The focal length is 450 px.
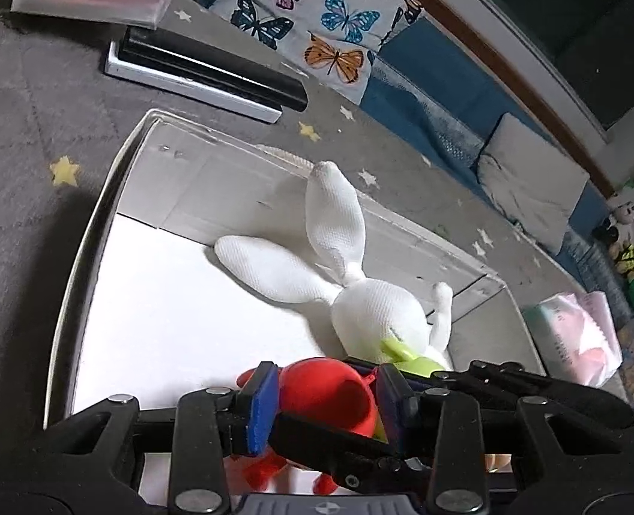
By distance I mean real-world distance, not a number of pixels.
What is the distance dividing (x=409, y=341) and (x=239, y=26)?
1.325 meters

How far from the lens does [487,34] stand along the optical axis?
2133mm

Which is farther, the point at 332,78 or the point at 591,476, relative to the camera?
the point at 332,78

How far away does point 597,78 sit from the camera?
238.1cm

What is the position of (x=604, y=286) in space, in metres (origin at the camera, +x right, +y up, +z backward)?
(1.505, -0.145, -1.990)

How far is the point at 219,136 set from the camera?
7.96 inches

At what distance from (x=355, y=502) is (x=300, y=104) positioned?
355 millimetres

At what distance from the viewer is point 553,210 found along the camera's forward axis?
1951mm

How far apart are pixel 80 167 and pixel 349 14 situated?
142.3 centimetres

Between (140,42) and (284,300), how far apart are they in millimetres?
217

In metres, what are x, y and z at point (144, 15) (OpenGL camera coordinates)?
(-0.129, 0.179, -0.277)

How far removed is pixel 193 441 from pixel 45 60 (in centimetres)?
30.2

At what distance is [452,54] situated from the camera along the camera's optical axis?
5.597 ft

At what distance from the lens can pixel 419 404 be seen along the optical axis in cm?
10.9

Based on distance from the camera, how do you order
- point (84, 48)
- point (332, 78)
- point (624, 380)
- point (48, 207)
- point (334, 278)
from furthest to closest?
point (624, 380) → point (332, 78) → point (84, 48) → point (334, 278) → point (48, 207)

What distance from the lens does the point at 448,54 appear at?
1703mm

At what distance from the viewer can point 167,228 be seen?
9.29 inches

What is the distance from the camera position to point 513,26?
212.7cm

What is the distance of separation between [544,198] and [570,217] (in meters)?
0.374

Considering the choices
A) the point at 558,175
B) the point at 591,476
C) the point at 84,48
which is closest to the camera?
the point at 591,476

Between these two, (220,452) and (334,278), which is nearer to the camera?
(220,452)

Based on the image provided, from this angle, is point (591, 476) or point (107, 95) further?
point (107, 95)

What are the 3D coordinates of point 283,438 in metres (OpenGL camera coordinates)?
(-0.011, -0.061, -0.141)
